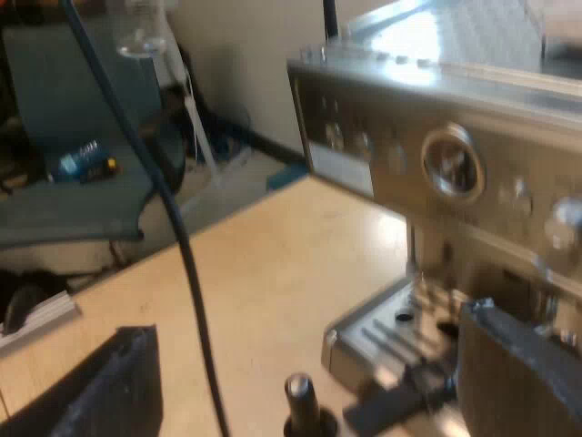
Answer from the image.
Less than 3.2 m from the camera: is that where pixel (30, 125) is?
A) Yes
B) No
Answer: A
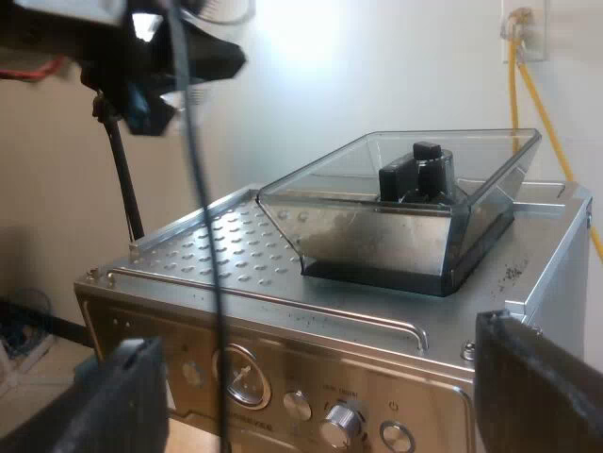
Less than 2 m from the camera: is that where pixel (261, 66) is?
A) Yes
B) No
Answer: A
